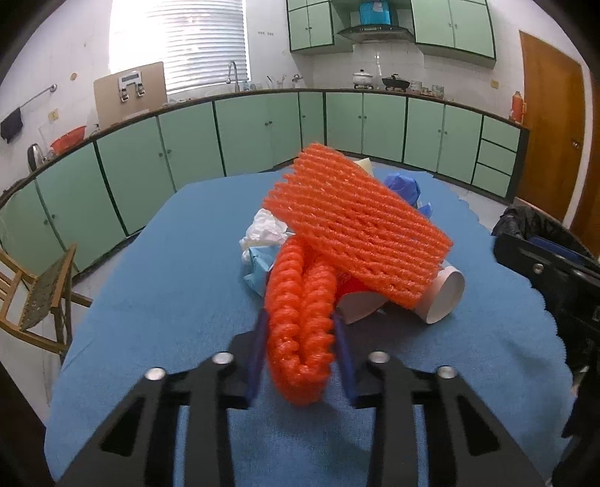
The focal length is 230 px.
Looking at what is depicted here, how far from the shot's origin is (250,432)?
11.3 cm

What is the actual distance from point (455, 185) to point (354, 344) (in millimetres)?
2240

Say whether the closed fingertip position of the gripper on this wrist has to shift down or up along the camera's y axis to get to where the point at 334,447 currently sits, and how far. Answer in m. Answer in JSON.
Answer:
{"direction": "down", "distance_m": 0.085}

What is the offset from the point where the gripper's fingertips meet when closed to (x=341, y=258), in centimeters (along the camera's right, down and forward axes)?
(2.4, -3.3, 0.3)

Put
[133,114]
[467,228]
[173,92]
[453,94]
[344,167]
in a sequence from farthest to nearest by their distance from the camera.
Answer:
[453,94] → [173,92] → [133,114] → [467,228] → [344,167]

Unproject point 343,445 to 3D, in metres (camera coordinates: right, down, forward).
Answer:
(0.027, 0.119, 0.104)

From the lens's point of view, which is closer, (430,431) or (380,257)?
(430,431)

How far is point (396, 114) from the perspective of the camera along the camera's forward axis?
5.627 feet

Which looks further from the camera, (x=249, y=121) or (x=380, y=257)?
(x=249, y=121)

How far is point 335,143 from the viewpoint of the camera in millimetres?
2341

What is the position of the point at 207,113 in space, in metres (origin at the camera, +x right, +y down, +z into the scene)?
(-0.646, -0.987, 1.288)

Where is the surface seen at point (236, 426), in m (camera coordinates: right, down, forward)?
(-0.042, 0.113, 0.116)

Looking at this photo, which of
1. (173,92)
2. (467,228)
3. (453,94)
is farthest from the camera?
(453,94)

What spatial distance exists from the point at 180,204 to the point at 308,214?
34.6cm

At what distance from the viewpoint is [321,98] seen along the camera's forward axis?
2.05 meters

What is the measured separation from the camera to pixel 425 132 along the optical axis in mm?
1635

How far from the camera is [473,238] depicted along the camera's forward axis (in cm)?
25.8

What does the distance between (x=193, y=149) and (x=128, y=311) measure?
1500 millimetres

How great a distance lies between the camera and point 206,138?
1377 millimetres

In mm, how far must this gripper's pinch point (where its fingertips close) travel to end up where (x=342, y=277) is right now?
36

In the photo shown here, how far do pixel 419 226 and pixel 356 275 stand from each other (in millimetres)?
55

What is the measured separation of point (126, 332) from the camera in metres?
0.17

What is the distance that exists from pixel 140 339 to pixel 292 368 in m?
0.17

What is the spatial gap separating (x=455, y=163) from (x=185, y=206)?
7.046ft

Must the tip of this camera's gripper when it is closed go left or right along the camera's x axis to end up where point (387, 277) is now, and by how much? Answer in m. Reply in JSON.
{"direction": "right", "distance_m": 0.050}

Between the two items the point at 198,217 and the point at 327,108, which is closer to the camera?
the point at 198,217

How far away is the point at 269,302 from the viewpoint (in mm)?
118
